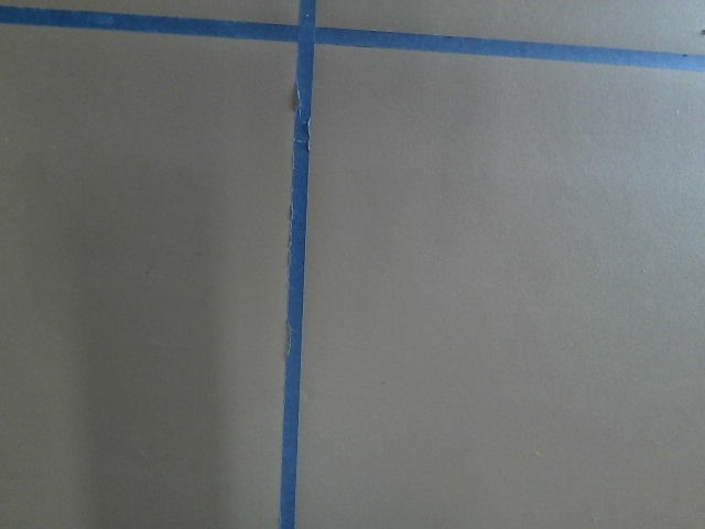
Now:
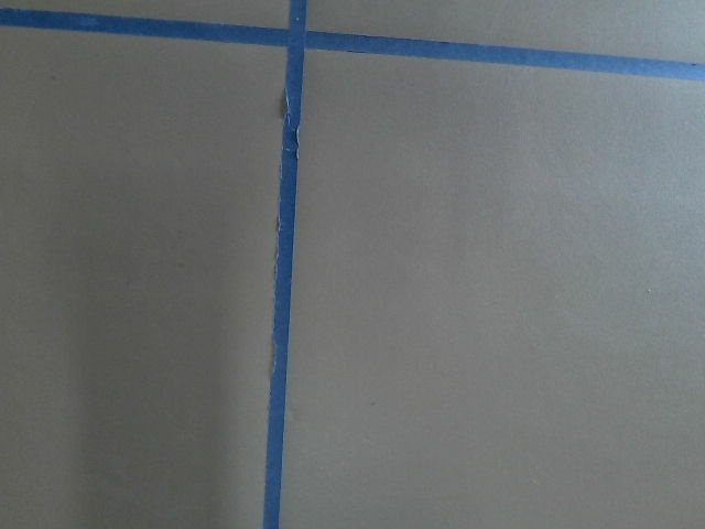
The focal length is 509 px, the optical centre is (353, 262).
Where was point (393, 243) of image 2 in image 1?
[401, 229]
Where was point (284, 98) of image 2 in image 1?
[296, 92]
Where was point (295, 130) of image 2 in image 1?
[306, 122]
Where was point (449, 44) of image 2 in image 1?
[453, 38]
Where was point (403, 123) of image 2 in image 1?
[409, 115]
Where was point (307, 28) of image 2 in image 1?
[317, 24]
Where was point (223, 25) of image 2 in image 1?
[235, 22]
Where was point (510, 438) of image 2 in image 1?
[514, 413]
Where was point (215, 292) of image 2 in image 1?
[232, 279]
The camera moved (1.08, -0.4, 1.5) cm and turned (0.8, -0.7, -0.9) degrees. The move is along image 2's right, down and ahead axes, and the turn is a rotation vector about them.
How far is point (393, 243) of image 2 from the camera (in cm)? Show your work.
In image 1: (401, 229)
Lens distortion: small
With the camera's turn undone = (401, 229) rotated by (-0.8, 0.7, 0.9) degrees = (408, 237)
Parallax in x = 408 − 393 = 15 px
Pixels from centre = 408 − 353 = 55 px
Depth = (focal length × move right − pixels from centre × move ahead) / parallax = (509 × 1.08 − 55 × 1.5) / 15 = (549.72 − 82.5) / 15 = 467.22 / 15 = 31.1 cm
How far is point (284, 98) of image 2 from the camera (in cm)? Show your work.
In image 1: (296, 92)
Lens distortion: small
With the camera's turn undone = (296, 92) rotated by (-0.8, 0.7, 0.9) degrees = (305, 99)
Parallax in x = 305 − 284 = 21 px
Pixels from centre = 305 − 353 = -48 px
Depth = (focal length × move right − pixels from centre × move ahead) / parallax = (509 × 1.08 − (-48) × 1.5) / 21 = (549.72 − (-72)) / 21 = 621.72 / 21 = 29.6 cm
